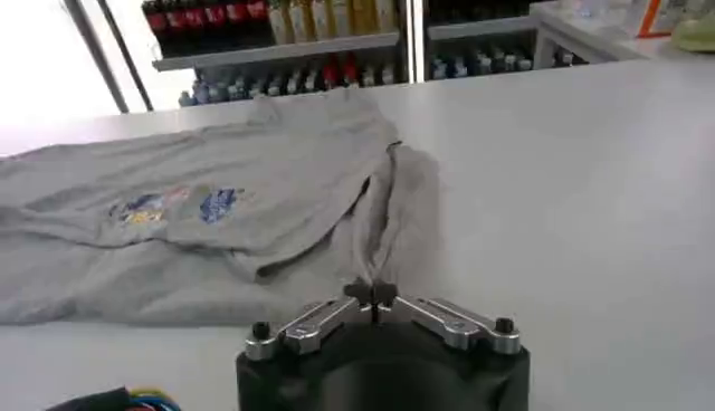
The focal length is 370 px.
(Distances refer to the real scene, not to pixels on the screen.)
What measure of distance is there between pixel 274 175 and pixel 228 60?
3.548 ft

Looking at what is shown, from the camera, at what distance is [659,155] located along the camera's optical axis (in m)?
0.36

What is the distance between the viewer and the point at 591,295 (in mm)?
242

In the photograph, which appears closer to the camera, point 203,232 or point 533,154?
point 203,232

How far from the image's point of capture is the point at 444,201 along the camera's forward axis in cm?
34.2

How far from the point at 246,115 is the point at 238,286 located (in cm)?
37.6

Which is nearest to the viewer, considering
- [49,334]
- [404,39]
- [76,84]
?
[49,334]

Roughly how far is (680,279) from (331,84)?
1.25 m

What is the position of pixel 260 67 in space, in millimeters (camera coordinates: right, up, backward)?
(-415, 597, -1516)

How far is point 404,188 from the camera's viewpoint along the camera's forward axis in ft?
1.18

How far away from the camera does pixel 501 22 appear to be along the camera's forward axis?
1180 millimetres

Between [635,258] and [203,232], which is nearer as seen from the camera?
[635,258]

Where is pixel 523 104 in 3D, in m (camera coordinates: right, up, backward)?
(0.218, 0.146, -0.496)

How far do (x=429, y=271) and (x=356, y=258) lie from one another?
5.6 centimetres

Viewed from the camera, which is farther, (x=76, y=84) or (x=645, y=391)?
(x=76, y=84)

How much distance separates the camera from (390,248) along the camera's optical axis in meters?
0.30

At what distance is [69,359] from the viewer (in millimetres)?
250

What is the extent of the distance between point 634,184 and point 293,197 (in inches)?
12.49

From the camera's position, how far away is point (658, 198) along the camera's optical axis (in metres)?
0.31

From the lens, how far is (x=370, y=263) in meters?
0.29

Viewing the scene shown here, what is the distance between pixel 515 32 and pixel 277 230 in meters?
1.40

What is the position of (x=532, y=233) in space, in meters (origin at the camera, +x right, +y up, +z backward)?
(0.136, -0.017, -0.294)

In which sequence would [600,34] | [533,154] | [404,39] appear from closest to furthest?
[533,154] → [600,34] → [404,39]
